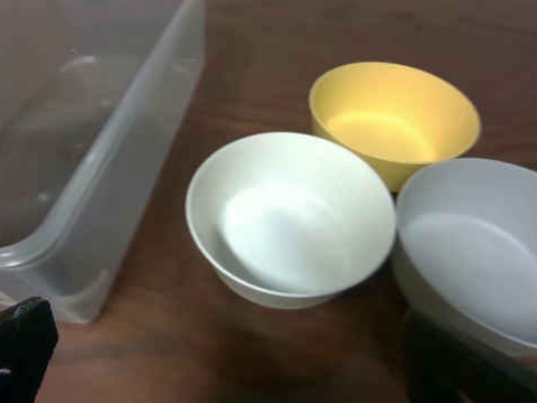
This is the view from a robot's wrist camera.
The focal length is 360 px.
Q1. With the camera turning rightward, would whatever is at the centre of the current view leave the shot earlier or later than the container at x=10, y=189?
A1. later

Q2. Which half, top or bottom, does the container at x=10, y=189 occupy after the frame is given a three-quarter turn anticlockwise?
A2. top

